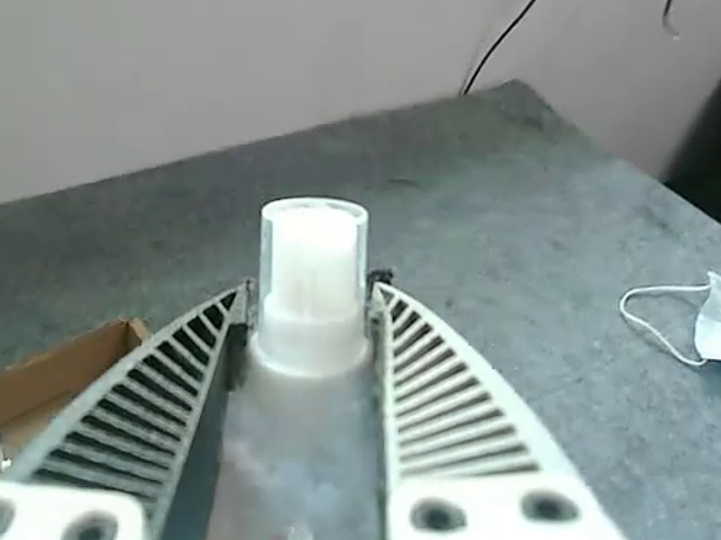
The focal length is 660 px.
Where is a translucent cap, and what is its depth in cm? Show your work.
Position in the image: (314, 272)
Opposite edges: (310, 375), (312, 197)
Apparent size = √((312 - 310)² + (375 - 197)²) = 178 px
True size ≈ 3.4 cm
Depth = focal length · true size / apparent size = 660 · 3.4 / 178 = 12.6 cm
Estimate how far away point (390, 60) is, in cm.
60.9
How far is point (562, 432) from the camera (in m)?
0.401
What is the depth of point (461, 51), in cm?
65.9
